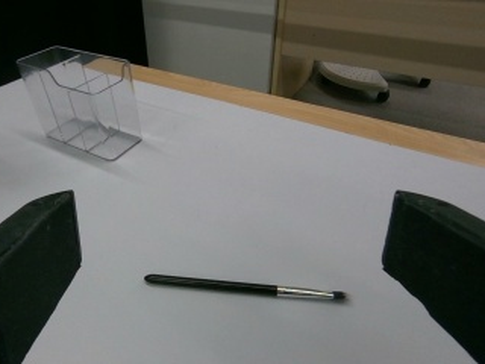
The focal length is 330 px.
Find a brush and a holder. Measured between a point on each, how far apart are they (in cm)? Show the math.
Brush: at (244, 288), depth ~ 24.9 cm
Holder: at (82, 103), depth ~ 34.7 cm
Offset across the image ~ 22.8 cm
Depth offset = 34.7 - 24.9 = 9.8 cm
Distance = sqrt(offset across the image**2 + depth offset**2) = sqrt(22.8**2 + 9.8**2) = 24.8 cm
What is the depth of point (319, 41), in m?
1.339
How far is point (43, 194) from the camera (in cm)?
34.5
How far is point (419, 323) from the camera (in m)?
0.225
